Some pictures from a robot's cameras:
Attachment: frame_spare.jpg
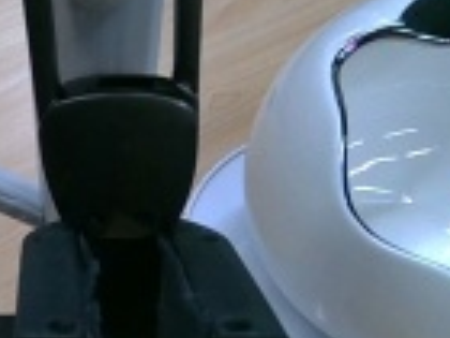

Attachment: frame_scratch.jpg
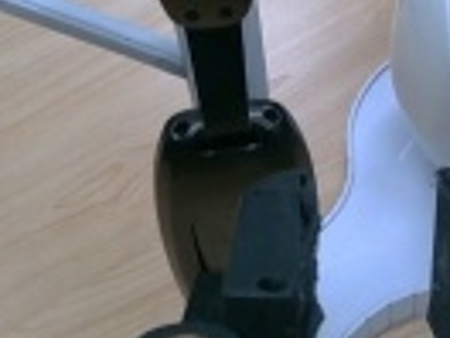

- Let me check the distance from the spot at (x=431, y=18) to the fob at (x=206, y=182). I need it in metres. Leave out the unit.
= 0.115
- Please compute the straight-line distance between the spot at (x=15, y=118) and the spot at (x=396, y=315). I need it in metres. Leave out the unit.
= 0.216
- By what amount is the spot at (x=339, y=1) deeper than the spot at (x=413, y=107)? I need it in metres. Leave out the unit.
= 0.153
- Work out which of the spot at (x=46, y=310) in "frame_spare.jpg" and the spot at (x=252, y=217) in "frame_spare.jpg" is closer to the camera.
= spot at (x=46, y=310) in "frame_spare.jpg"
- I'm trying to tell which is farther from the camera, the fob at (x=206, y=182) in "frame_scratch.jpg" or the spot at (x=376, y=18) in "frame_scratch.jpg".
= spot at (x=376, y=18) in "frame_scratch.jpg"
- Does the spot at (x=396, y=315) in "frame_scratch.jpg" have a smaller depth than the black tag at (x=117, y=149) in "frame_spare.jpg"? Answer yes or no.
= no
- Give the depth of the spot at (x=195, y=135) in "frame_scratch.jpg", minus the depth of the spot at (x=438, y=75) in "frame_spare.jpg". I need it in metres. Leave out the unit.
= -0.117
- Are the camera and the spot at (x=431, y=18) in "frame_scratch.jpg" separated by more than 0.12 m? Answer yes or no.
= yes
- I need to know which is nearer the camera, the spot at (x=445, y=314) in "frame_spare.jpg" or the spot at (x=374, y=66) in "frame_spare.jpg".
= spot at (x=445, y=314) in "frame_spare.jpg"
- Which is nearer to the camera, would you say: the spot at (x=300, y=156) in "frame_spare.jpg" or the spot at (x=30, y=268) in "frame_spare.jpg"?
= spot at (x=30, y=268) in "frame_spare.jpg"
